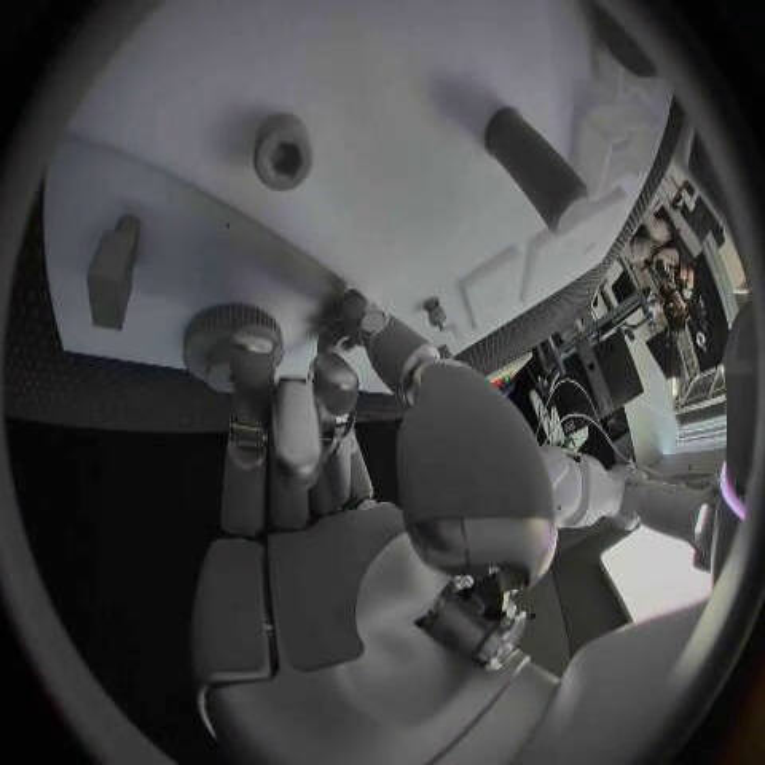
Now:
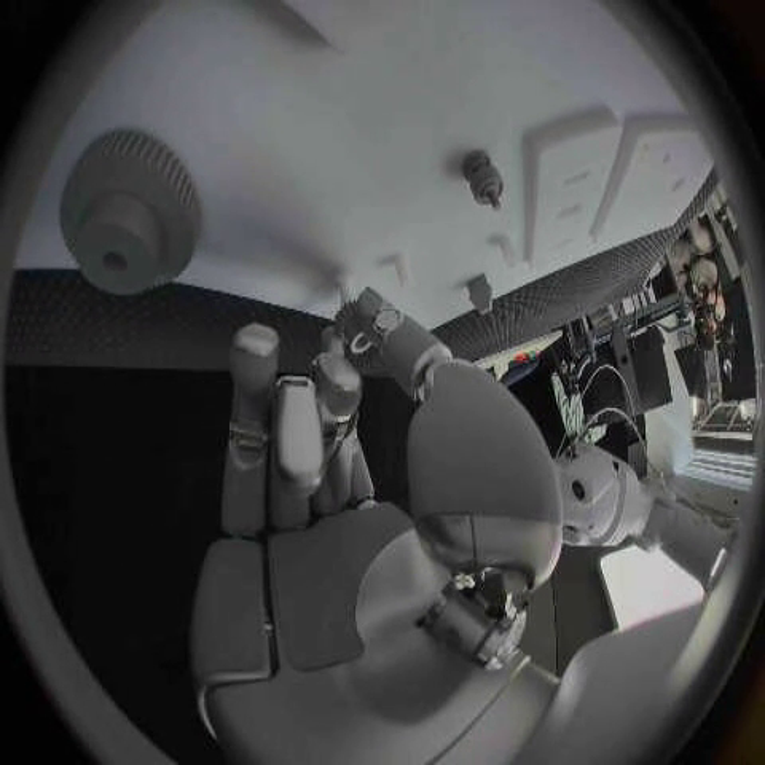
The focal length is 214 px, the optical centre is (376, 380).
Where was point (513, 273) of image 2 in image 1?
[468, 335]
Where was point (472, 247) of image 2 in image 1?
[434, 332]
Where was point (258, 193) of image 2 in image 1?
[314, 332]
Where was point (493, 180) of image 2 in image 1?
[440, 313]
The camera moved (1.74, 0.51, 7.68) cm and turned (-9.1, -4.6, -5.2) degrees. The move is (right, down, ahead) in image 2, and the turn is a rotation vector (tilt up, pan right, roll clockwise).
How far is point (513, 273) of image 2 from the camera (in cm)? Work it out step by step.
Same point in image 1: (468, 335)
Lens distortion: too large to triangulate
Depth ≈ 16.7 cm
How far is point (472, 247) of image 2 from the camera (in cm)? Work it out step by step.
Same point in image 1: (434, 332)
Lens distortion: too large to triangulate
Depth ≈ 12.7 cm
